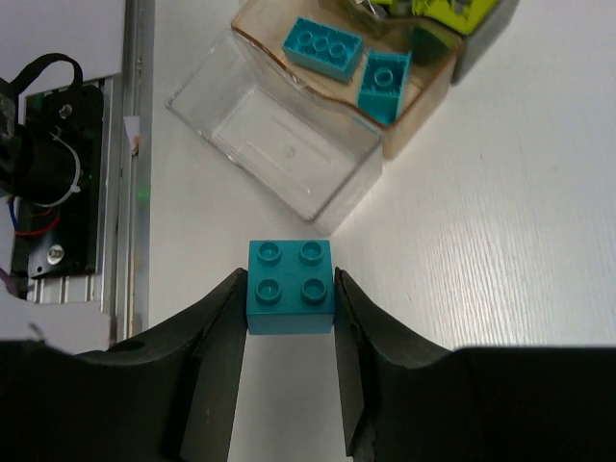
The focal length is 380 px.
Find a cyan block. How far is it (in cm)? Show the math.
Position in the image: (290, 297)
Opposite edges: (290, 241), (290, 333)
Apparent span = 333 - 241 = 92 px
Real span ≈ 3.5 cm
Depth = focal length * real span / apparent span = 380 * 3.5 / 92 = 14.5 cm
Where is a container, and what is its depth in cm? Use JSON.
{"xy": [302, 143], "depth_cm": 33.1}
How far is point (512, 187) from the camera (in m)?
0.284
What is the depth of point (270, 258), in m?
0.138
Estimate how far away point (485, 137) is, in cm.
29.5
